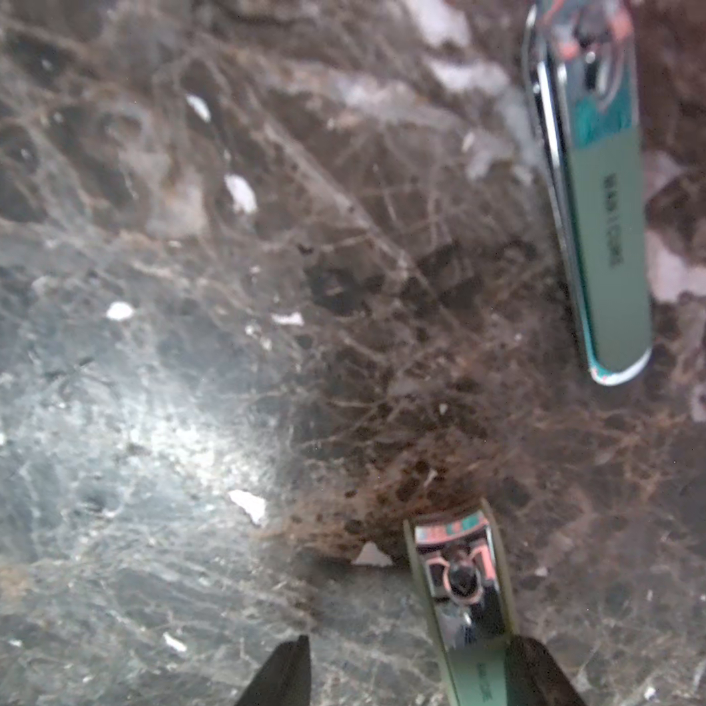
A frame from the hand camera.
sideways move needed to align with the long clipper at pixel (455, 542) in cm?
=> 1 cm to the right
Give me the depth of the long clipper at pixel (455, 542). (in cm)
=> ~9 cm
